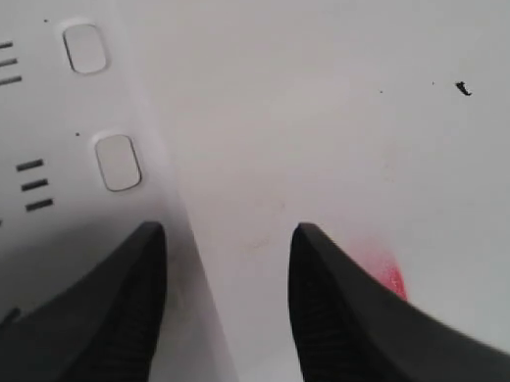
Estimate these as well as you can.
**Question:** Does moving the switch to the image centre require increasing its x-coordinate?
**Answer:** yes

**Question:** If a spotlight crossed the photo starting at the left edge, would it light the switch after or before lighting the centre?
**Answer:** before

